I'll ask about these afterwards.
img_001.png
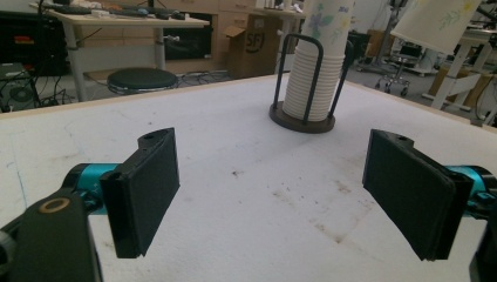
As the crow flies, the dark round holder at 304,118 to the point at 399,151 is 29.1 centimetres.
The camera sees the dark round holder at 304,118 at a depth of 36.9 centimetres.
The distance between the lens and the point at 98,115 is 35.1 centimetres.
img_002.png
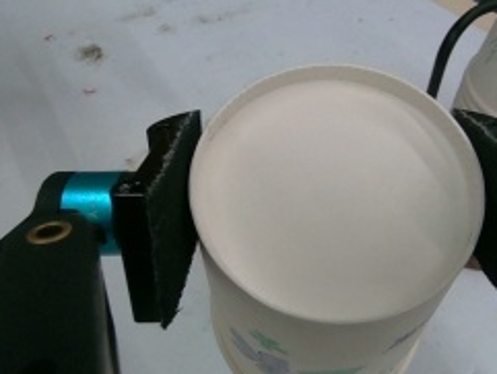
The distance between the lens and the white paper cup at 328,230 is 8.5 centimetres.
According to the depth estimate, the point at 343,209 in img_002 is 8.6 centimetres from the camera.
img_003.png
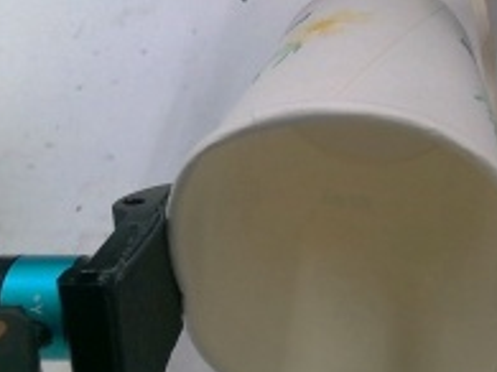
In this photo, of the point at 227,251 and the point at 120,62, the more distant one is the point at 120,62.
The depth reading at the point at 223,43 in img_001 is 278.0 centimetres.
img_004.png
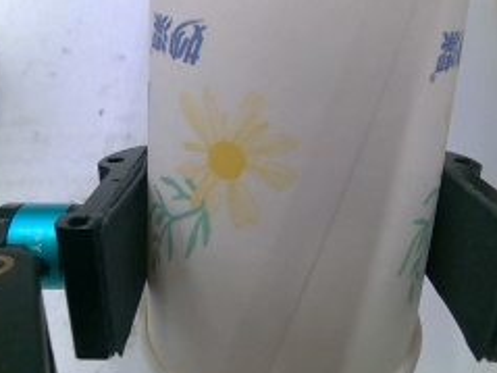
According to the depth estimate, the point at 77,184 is 21.7 centimetres from the camera.
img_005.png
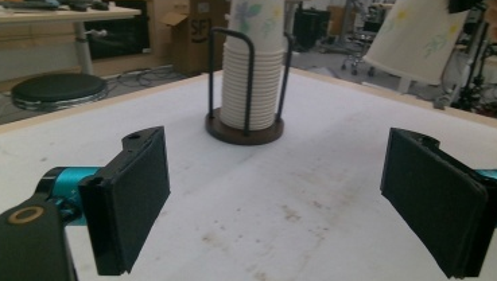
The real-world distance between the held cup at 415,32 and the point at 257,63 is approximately 15.4 centimetres.
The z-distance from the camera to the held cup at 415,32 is 24.0 centimetres.
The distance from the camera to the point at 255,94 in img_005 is 34.4 centimetres.
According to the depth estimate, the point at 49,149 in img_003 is 28.5 centimetres from the camera.
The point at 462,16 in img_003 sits 34.4 centimetres from the camera.
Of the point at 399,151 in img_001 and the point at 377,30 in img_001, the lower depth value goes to the point at 399,151 in img_001.
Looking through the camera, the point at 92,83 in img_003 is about 31.5 centimetres away.
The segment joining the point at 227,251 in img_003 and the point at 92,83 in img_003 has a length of 24.3 centimetres.
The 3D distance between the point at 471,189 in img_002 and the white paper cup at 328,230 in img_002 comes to 3.0 centimetres.
